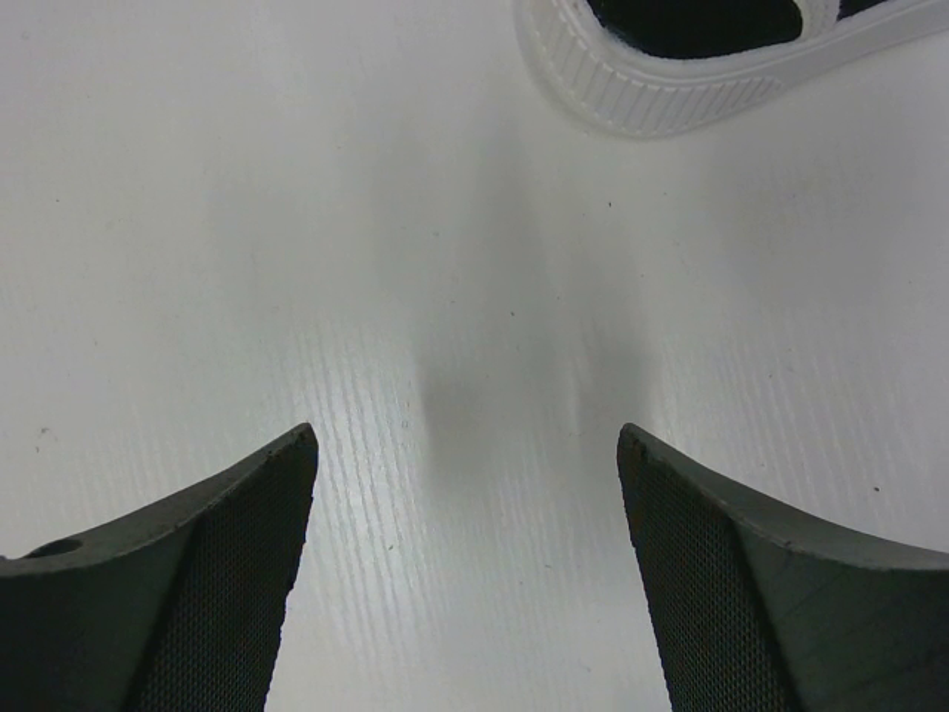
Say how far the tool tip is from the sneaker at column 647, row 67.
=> about 106 millimeters
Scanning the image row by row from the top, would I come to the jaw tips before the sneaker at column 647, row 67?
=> no
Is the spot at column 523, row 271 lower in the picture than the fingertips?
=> no
